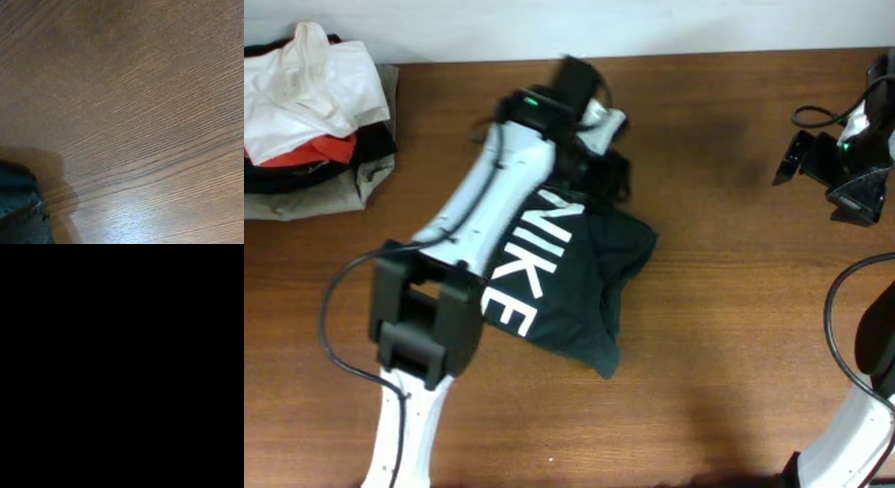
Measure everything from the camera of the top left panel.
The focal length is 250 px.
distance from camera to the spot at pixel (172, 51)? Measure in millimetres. 191 mm, roughly.
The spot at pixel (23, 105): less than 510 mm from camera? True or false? True.
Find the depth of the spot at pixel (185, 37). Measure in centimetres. 18.4 cm, roughly.
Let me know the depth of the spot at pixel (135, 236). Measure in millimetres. Depth: 291 mm.
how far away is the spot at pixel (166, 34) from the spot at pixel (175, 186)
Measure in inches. It comes to 5.6 in.
